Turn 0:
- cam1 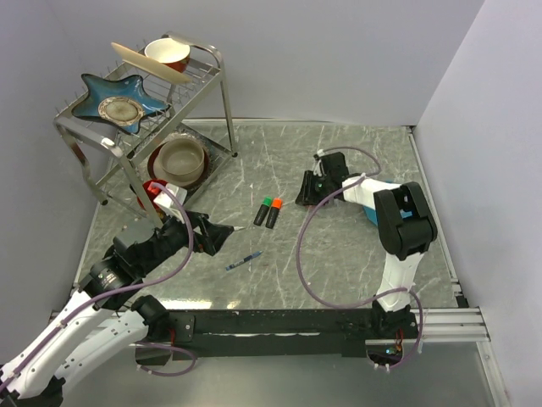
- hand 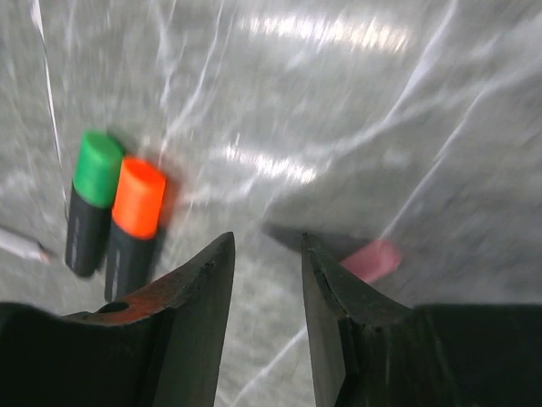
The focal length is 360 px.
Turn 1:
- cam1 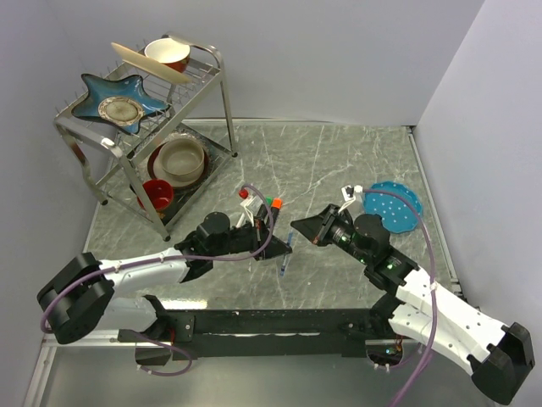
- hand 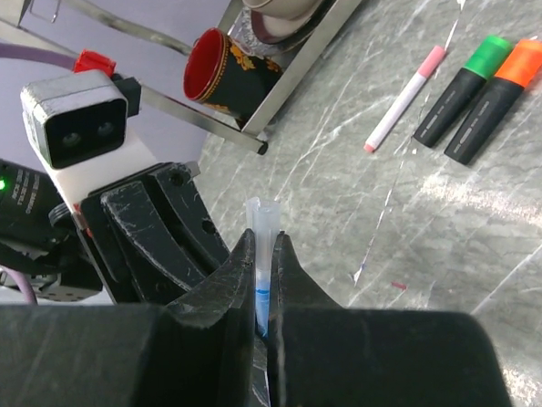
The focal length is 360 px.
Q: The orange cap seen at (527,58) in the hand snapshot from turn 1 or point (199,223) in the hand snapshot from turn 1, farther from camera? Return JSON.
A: {"result": "orange cap seen at (527,58) in the hand snapshot from turn 1"}
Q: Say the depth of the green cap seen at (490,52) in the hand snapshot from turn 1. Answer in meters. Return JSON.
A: {"result_m": 0.294}
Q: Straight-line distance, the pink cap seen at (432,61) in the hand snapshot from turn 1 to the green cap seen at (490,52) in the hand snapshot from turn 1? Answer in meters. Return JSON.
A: {"result_m": 0.060}
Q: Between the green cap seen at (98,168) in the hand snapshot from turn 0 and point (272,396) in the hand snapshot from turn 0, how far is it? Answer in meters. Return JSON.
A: {"result_m": 0.151}
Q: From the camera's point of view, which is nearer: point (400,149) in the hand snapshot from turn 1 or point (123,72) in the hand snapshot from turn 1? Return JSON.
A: {"result": "point (400,149) in the hand snapshot from turn 1"}
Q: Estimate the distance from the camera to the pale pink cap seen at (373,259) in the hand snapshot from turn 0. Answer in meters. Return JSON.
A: {"result_m": 0.131}
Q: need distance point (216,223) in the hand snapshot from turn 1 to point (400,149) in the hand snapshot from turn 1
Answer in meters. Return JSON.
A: {"result_m": 0.370}
